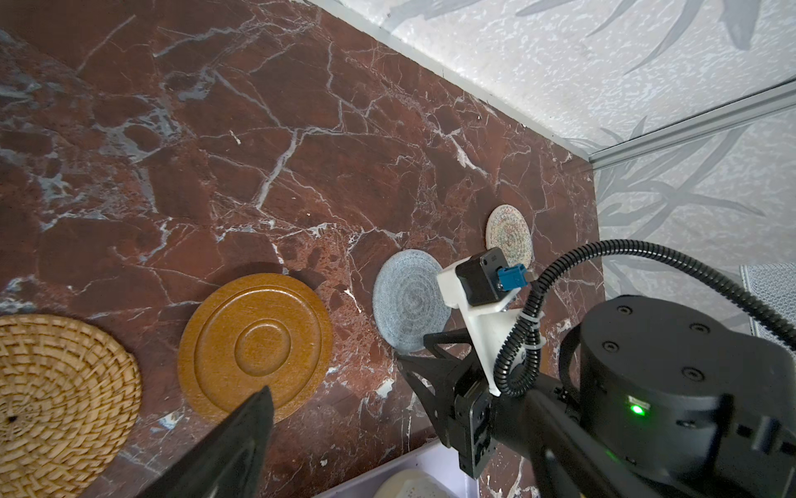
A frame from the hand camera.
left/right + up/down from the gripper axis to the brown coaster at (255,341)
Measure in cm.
left by 10.9; down by 7.2
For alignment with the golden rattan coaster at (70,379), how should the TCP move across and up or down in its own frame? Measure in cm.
left by 19.2; down by 5.1
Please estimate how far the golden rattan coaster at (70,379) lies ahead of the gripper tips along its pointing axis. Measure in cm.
5.6
